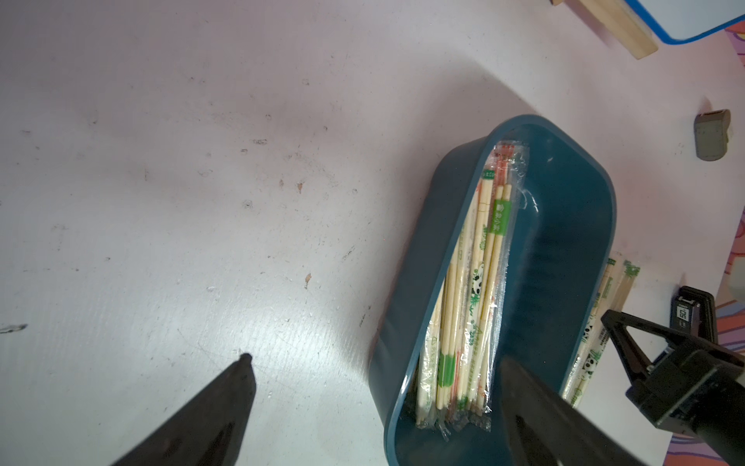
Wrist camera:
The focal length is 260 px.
Q1. Report fingertip-to-dark teal storage box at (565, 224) range.
Options: 13.9 centimeters | 44.6 centimeters | 24.9 centimeters
A1. 24.9 centimeters

